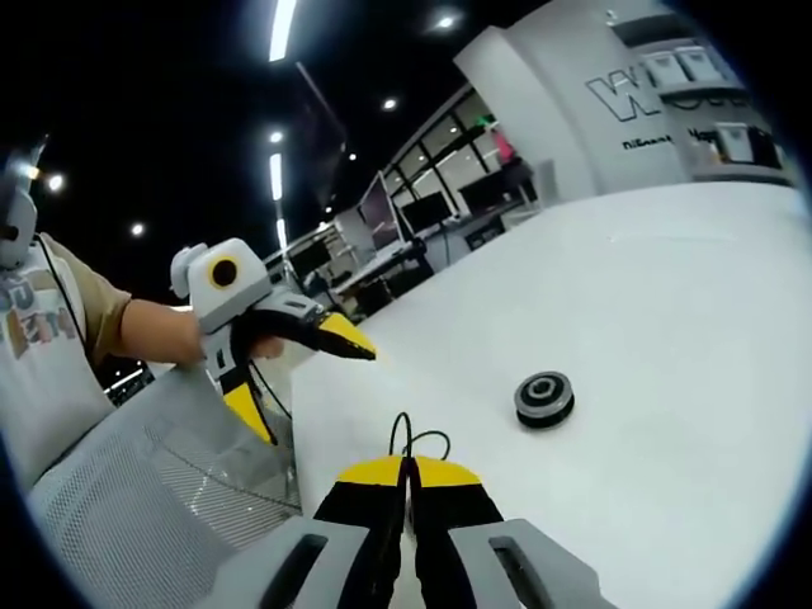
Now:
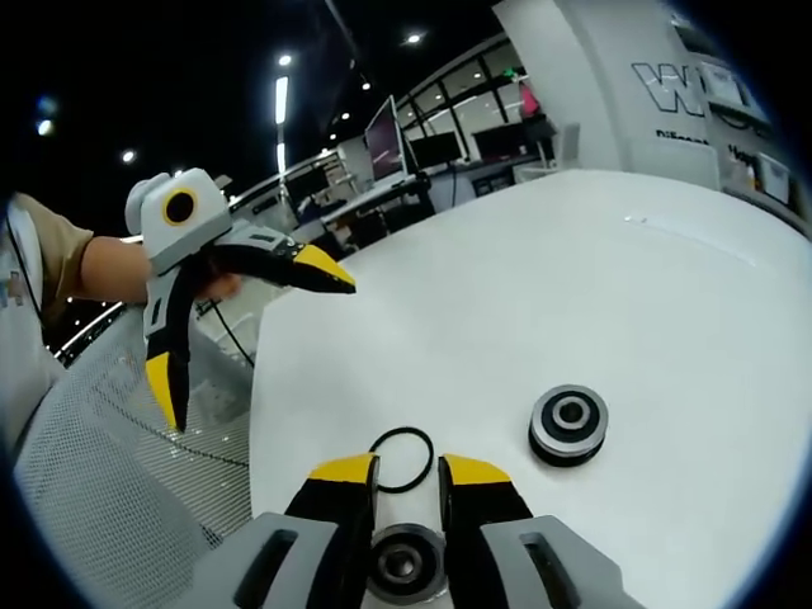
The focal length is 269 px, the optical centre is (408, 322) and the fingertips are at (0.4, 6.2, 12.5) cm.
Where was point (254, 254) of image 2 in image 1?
[287, 320]
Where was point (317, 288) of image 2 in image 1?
[342, 353]
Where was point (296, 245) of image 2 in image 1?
[323, 312]
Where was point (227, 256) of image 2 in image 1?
[265, 321]
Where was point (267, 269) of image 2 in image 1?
[299, 334]
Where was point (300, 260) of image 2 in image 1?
[324, 328]
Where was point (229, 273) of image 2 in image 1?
[270, 335]
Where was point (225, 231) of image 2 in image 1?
[265, 295]
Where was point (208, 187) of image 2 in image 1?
[248, 255]
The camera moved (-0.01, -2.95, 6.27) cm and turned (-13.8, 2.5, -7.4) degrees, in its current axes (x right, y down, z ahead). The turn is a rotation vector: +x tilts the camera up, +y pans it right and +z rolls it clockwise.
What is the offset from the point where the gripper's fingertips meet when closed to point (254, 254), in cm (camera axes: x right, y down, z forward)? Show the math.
In image 1: (287, 320)
Lens distortion: too large to triangulate
Depth by eye ~ 16.6 cm
Right of the camera ~ -11.1 cm
Down from the camera ~ -4.9 cm
From the fingertips = (right, down, depth) - fingertips = (-11.1, -4.9, 16.6) - (0.4, 6.2, 12.5) = (-11.5, -11.1, 4.1) cm
Between the fingers? no
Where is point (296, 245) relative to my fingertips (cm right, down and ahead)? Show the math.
In image 1: (323, 312)
Lens distortion: too large to triangulate
Depth by eye ~ 17.3 cm
Right of the camera ~ -8.0 cm
Down from the camera ~ -5.4 cm
From the fingertips = (right, down, depth) - fingertips = (-8.0, -5.4, 17.3) - (0.4, 6.2, 12.5) = (-8.4, -11.6, 4.8) cm
Between the fingers? no
